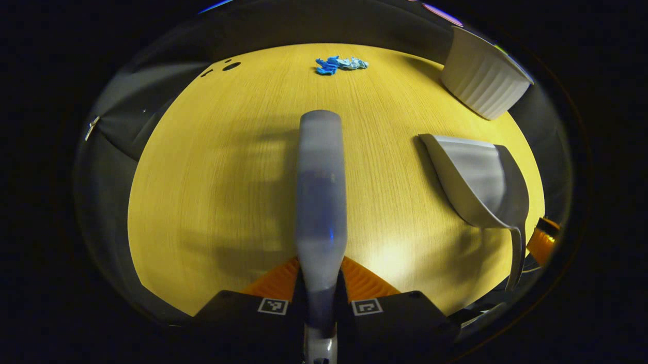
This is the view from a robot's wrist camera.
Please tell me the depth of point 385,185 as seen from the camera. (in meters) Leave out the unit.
0.174
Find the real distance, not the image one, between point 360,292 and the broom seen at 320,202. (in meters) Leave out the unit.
0.073
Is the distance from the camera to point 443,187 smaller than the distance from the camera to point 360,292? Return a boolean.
False
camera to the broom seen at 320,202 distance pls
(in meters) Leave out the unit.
0.109
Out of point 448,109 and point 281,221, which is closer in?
point 281,221
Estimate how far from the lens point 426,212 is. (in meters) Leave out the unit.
0.162
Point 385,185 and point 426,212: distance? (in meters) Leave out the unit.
0.064
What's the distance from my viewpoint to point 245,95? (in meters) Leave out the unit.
0.224
